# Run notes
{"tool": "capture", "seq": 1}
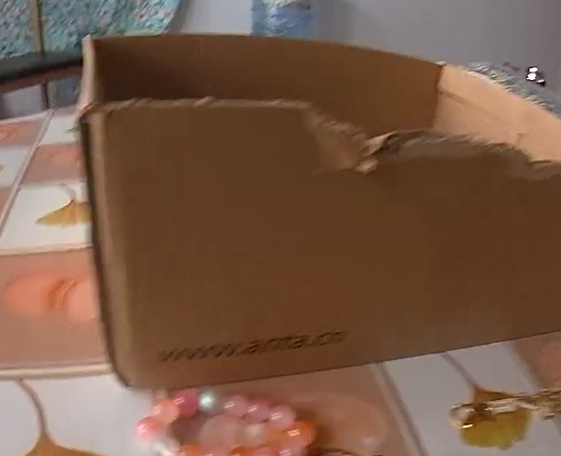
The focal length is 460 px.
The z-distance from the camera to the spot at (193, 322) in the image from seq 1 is 15.6 centimeters.
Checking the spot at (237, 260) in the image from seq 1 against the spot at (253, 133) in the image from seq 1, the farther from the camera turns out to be the spot at (237, 260) in the image from seq 1.
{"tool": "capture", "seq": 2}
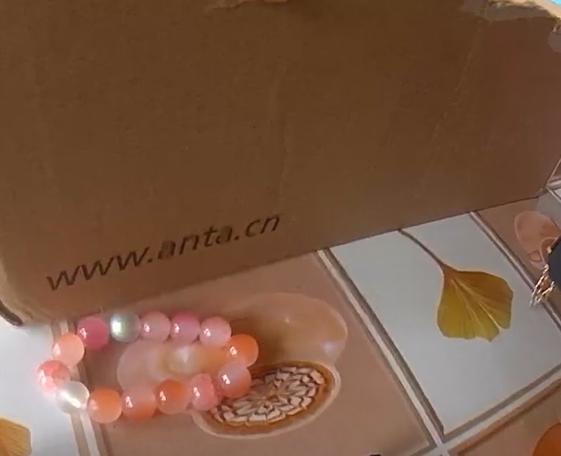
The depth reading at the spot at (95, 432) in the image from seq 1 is 14.6 centimeters.
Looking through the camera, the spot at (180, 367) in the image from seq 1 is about 16.6 centimeters away.
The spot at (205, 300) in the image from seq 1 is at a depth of 15.2 centimeters.
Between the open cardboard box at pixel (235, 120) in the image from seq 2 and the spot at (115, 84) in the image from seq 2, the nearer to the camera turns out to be the spot at (115, 84) in the image from seq 2.
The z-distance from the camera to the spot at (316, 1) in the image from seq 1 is 194.2 centimeters.
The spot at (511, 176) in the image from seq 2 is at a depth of 22.0 centimeters.
